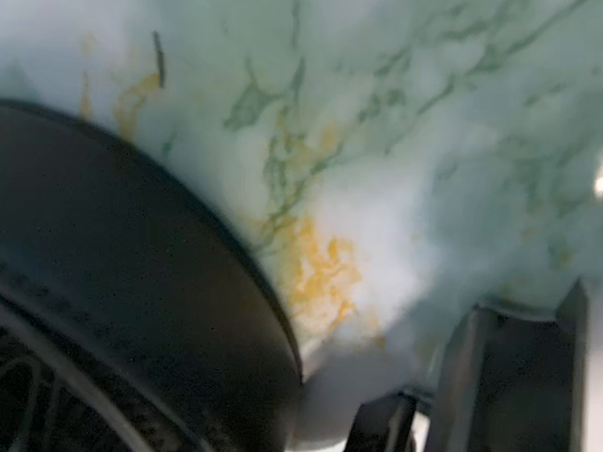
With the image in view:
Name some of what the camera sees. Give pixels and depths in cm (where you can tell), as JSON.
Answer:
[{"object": "coil", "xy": [65, 236], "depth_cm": 9.3}, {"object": "metal buckle", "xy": [494, 450]}]

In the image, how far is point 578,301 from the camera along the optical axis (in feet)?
0.26

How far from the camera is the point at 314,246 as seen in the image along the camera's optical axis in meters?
0.11

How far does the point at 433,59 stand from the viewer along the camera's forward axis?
0.227 feet

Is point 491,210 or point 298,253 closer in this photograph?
point 491,210

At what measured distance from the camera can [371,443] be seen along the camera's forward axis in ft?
0.37

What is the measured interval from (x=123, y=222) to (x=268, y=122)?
0.03 m

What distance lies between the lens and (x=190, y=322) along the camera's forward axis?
9.9 cm

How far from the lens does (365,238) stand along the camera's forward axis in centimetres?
9.8

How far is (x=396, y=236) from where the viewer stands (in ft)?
0.31

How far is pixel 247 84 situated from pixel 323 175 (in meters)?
0.02

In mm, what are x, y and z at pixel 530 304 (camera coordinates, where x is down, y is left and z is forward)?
(13, -41, 91)

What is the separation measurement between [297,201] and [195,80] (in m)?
0.03

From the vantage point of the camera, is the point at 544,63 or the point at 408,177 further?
the point at 408,177

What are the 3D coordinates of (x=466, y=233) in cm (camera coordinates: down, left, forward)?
(0.1, -2.8, 8.7)

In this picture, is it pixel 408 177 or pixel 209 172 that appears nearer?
pixel 408 177

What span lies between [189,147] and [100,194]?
0.059 ft

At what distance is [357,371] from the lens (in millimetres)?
130
